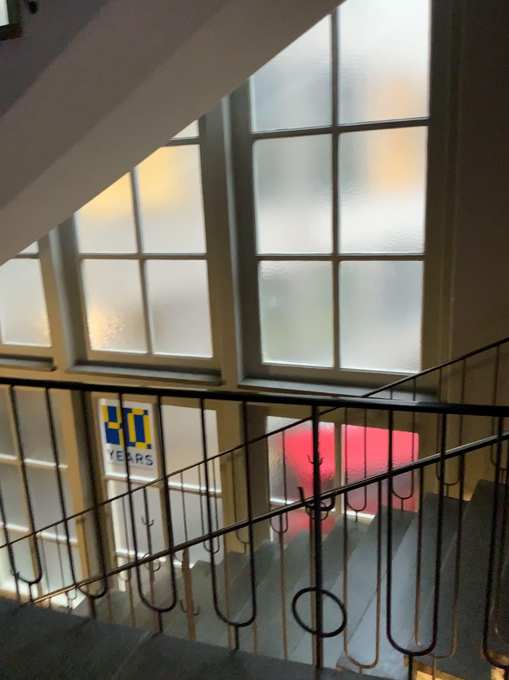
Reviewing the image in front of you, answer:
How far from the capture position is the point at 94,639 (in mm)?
2055

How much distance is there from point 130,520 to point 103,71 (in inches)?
75.1

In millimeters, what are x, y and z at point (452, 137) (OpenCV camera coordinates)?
(1226, -1252, 3597)

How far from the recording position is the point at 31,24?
243 centimetres

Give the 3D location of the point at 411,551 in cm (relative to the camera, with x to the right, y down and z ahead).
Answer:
(84, 112, 315)

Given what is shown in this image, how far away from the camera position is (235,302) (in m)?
4.52

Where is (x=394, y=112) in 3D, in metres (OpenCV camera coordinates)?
(0.93, -1.51, 3.85)

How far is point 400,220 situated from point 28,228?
8.12 feet

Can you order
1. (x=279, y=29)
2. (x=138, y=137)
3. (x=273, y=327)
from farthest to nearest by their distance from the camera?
(x=273, y=327) → (x=138, y=137) → (x=279, y=29)

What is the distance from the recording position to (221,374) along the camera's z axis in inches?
184

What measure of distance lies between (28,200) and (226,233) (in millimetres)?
1494

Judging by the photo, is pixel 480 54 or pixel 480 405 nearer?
pixel 480 54

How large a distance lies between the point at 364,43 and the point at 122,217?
2268 mm

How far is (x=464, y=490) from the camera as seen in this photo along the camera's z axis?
3.57 meters

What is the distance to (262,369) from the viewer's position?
15.3 feet

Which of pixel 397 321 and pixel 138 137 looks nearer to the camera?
pixel 138 137

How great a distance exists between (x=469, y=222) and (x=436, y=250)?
1.16 ft

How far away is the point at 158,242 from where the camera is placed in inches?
187

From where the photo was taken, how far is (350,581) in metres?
3.18

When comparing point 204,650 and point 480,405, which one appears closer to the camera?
point 204,650

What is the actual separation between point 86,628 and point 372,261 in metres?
2.97

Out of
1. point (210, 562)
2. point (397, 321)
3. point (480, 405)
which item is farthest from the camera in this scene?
point (397, 321)

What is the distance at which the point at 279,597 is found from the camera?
246cm
